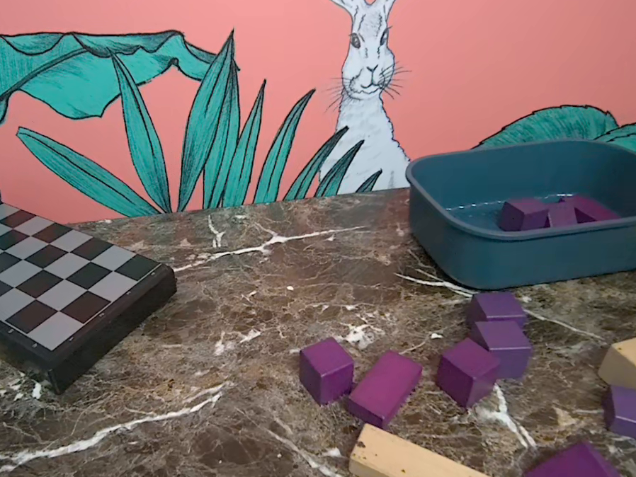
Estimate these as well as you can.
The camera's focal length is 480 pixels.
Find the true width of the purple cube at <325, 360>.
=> 4.0cm.
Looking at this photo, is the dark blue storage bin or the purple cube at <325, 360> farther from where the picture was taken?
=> The dark blue storage bin.
